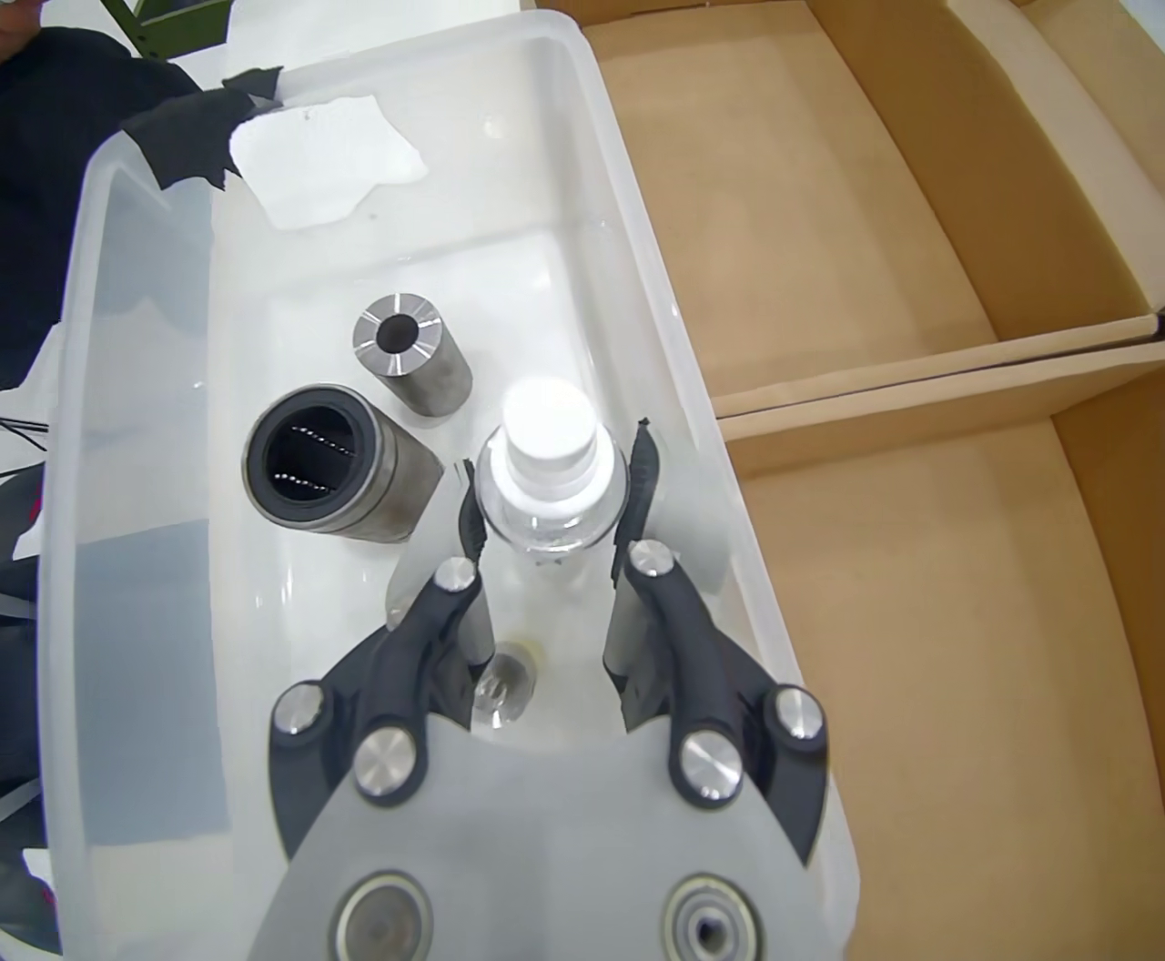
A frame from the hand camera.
<question>Which way sideways should the small grey metal cylinder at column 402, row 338 move so that it sits halfway across the photo horizontally?</question>
<answer>right</answer>
<question>The small grey metal cylinder wider than 5 centimeters?</question>
<answer>no</answer>
<question>Is the small grey metal cylinder supposed to come closer to the camera or go farther from the camera to get to the white cap at column 556, row 455?</question>
<answer>closer</answer>
<question>Along the horizontal axis of the image, is the larger dark linear bearing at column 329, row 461 left or right of the white cap at column 556, row 455?</question>
<answer>left</answer>
<question>In this wrist-camera image, is the larger dark linear bearing farther from the camera than the white cap at column 556, row 455 or closer to it?</question>
<answer>farther</answer>
